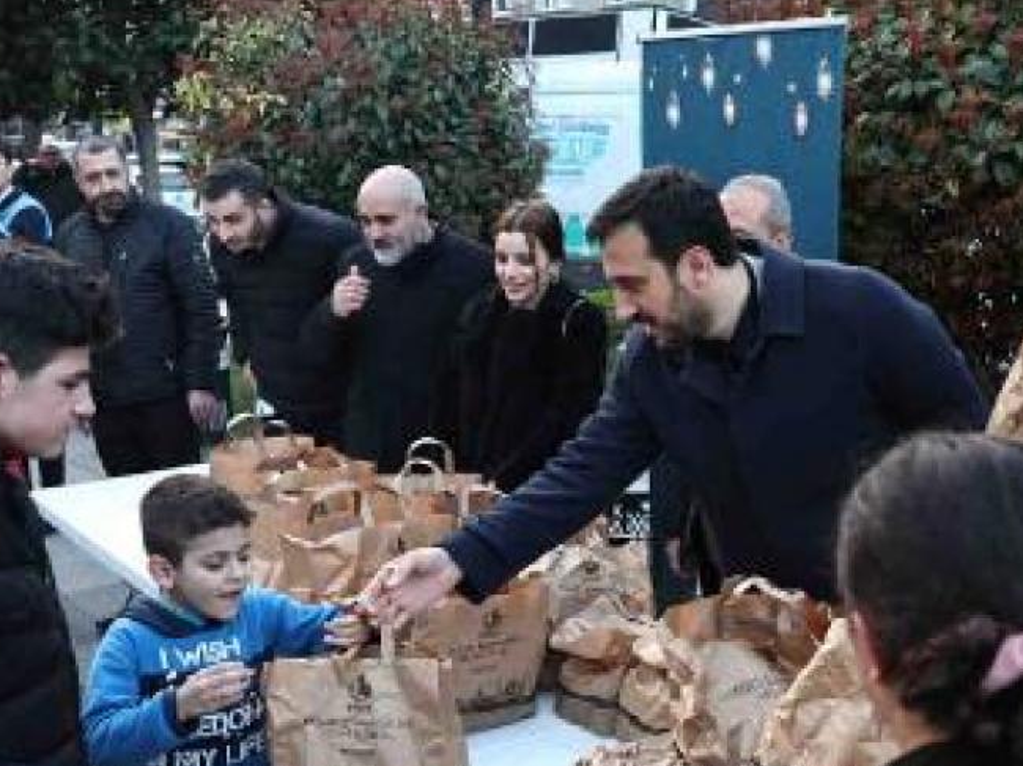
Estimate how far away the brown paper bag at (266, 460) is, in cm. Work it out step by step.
Edge pixels: (282, 420), (232, 491)
Real size ≈ 24.3 cm
Apparent size = √((282 - 232)² + (491 - 420)²) = 87 px
Focal length ≈ 1440 px
Distance from the camera = focal length · real size / apparent size = 1440 · 24.3 / 87 = 402.2 cm
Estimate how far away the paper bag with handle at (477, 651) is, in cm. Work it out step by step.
Edge pixels: (404, 639), (548, 586)
Real size ≈ 31.0 cm
Apparent size = √((548 - 404)² + (639 - 586)²) = 153 px
Distance from the camera = focal length · real size / apparent size = 1440 · 31.0 / 153 = 291.8 cm
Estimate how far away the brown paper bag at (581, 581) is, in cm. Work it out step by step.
Edge pixels: (525, 575), (649, 575)
Real size ≈ 28.3 cm
Apparent size = 649 - 525 = 124 px
Distance from the camera = focal length · real size / apparent size = 1440 · 28.3 / 124 = 328.6 cm
